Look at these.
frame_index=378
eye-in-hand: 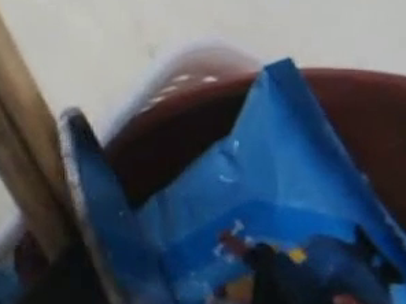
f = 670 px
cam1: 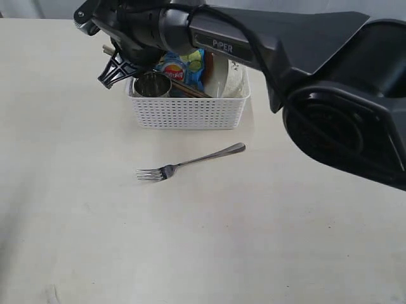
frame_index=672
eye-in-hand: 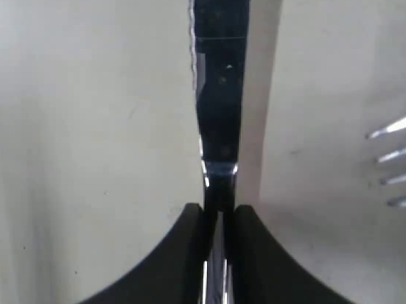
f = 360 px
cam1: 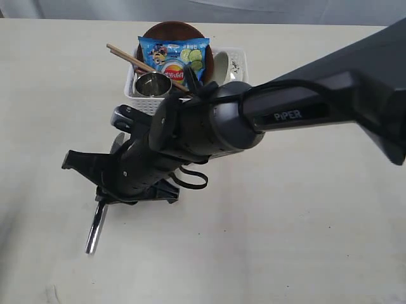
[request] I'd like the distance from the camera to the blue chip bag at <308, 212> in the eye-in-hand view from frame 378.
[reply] Depth: 5 inches.
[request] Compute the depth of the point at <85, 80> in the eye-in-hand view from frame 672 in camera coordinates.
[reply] About 7 inches from the camera.
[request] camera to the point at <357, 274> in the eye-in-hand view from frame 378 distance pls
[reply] The depth is 5 inches.
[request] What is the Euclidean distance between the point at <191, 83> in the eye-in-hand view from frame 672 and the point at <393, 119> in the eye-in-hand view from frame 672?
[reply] ~3 inches
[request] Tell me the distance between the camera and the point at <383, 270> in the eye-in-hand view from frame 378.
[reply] The point at <383, 270> in the eye-in-hand view from frame 378 sits about 5 inches away.
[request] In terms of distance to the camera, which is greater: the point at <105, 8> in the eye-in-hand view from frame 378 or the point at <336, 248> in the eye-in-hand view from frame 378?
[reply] Farther: the point at <105, 8> in the eye-in-hand view from frame 378
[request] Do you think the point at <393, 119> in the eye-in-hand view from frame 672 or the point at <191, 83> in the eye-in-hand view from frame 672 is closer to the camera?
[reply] The point at <393, 119> in the eye-in-hand view from frame 672 is nearer the lens.
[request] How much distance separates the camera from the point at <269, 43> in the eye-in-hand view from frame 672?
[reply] It's 4 inches away.
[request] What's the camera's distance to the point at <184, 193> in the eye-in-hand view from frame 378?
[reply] Somewhere near 5 inches.
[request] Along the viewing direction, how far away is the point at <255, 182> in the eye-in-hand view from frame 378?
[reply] Its depth is about 5 inches.
